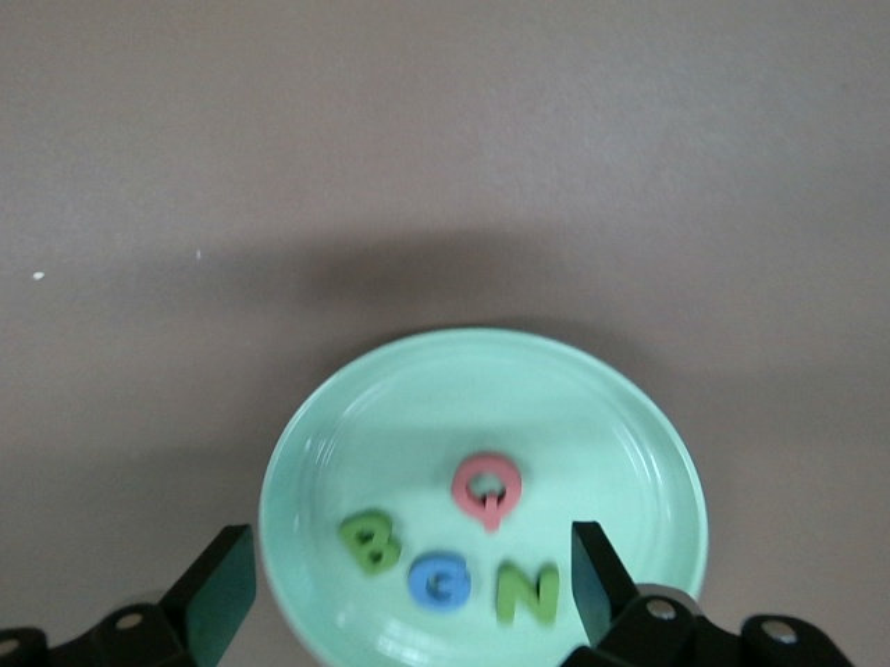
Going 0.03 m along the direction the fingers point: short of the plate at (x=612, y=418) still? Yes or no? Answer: yes
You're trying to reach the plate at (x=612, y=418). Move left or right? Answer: Right, no doubt.
